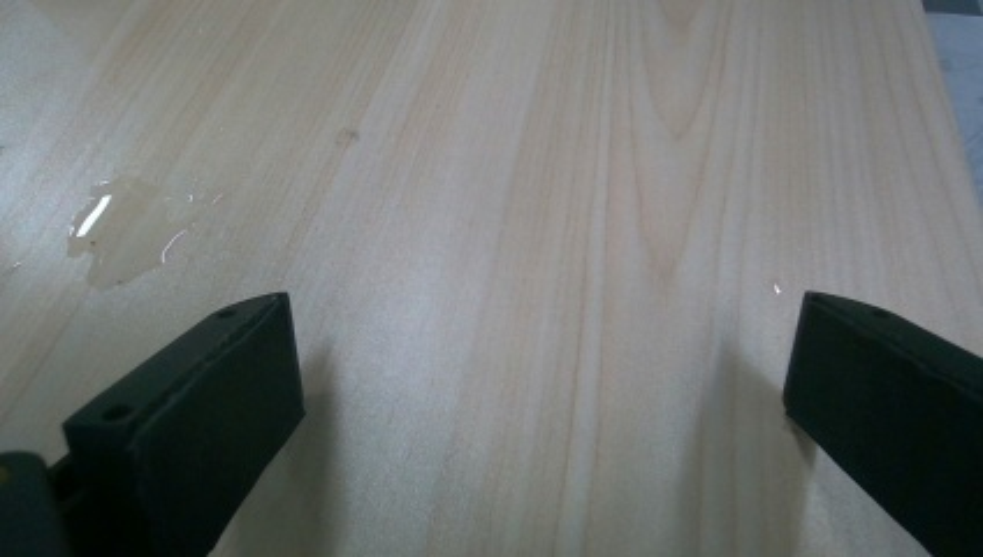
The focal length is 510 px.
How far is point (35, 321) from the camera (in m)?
0.103
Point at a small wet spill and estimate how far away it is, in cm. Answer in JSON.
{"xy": [135, 221], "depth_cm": 11.5}
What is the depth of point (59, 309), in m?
0.105
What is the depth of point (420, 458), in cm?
9.2
